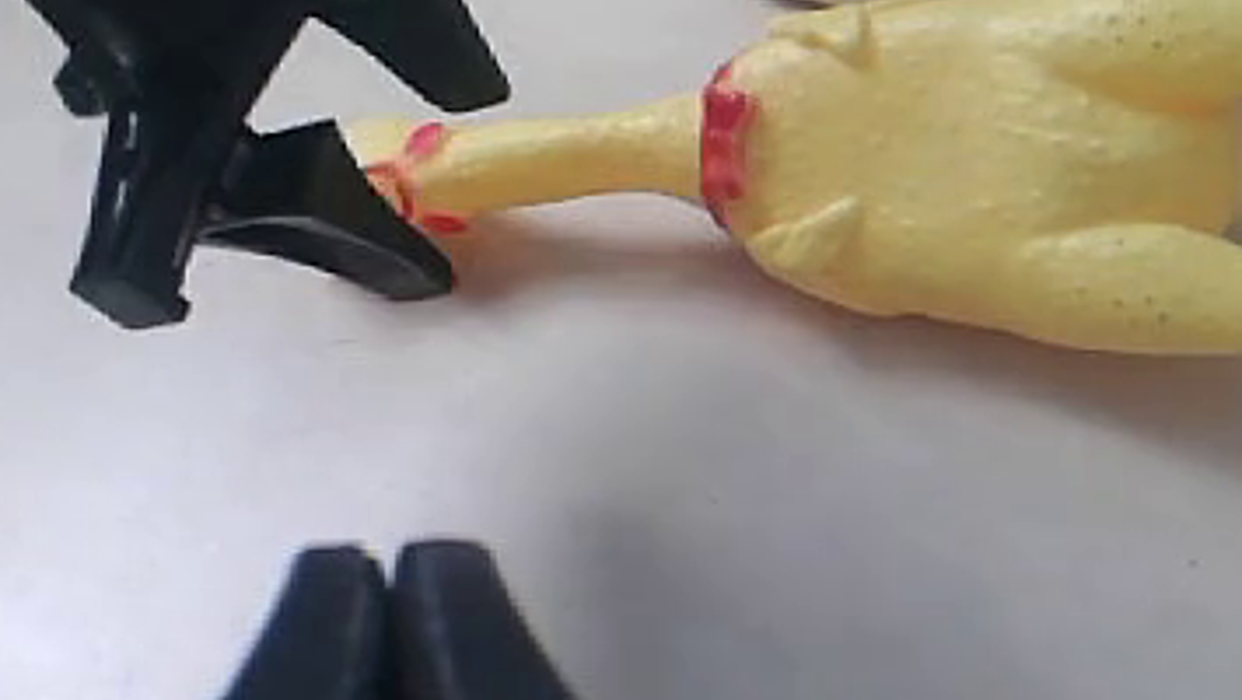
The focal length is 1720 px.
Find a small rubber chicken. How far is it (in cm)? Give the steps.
Position in the image: (1012, 159)
Edges: (930, 1), (930, 316)
Size in the image = 316 − 1 = 315 px
True size ≈ 8.2 cm
Distance = focal length × true size ÷ size in the image = 1720 × 8.2 ÷ 315 = 44.8 cm
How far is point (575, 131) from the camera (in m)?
0.504
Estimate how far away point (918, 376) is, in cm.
45.0
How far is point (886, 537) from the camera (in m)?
0.414
